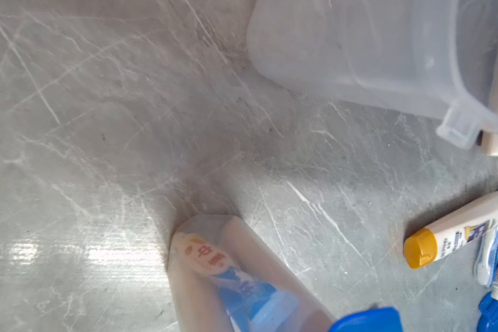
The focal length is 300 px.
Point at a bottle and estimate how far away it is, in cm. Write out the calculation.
Location: (455, 230)
Edge pixels: (449, 214), (465, 244)
Size in the image = √((465 - 449)² + (244 - 214)²) = 34 px
True size ≈ 3.4 cm
Distance from the camera = focal length · true size / size in the image = 300 · 3.4 / 34 = 30.0 cm
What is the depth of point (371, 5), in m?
0.10
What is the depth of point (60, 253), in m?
0.20
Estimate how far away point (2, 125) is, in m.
0.17
